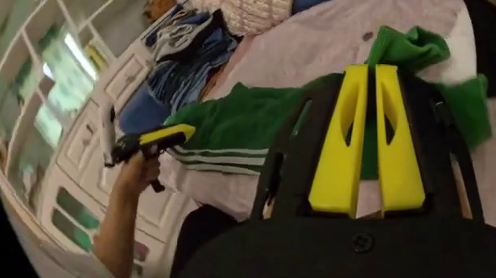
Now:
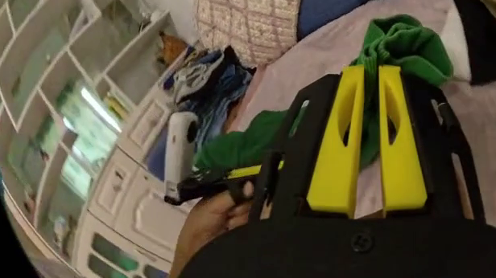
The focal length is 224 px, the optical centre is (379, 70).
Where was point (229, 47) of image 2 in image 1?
[218, 11]
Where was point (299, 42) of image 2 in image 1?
[293, 16]
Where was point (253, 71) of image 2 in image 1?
[239, 39]
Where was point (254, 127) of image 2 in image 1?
[233, 98]
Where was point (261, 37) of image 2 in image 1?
[253, 5]
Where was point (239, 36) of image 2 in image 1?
[231, 1]
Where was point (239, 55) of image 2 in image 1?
[228, 20]
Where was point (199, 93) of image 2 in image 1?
[180, 54]
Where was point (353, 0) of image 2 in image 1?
out of view
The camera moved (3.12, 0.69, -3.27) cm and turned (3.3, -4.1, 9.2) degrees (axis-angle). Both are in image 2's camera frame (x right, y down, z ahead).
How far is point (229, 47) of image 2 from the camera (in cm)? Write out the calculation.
In image 1: (218, 11)
Lens distortion: too large to triangulate
Depth by eye ≈ 122.6 cm
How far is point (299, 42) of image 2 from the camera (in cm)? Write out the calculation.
In image 1: (293, 16)
Lens distortion: too large to triangulate
Depth by eye ≈ 112.2 cm
